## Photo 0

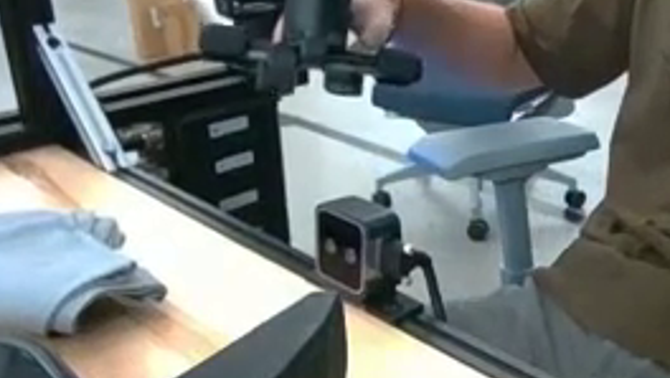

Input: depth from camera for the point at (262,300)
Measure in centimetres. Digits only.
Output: 49.9
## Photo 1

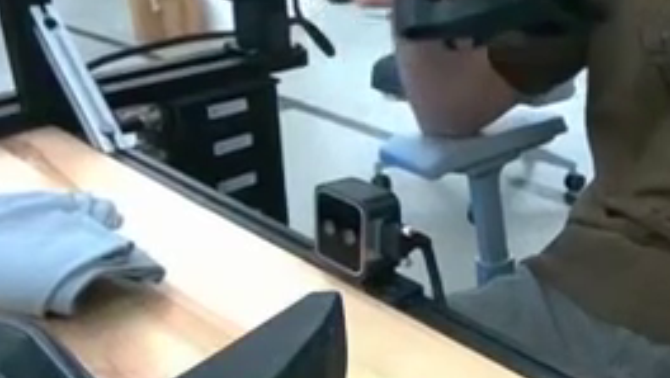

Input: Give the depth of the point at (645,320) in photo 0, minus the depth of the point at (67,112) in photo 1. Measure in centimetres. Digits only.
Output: -19.7
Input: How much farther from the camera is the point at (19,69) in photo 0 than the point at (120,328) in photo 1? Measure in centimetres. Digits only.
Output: 32.1
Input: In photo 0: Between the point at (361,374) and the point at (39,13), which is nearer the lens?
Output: point at (361,374)
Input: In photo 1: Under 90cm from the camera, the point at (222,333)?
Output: yes
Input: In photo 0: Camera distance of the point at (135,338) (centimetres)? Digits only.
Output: 46.9
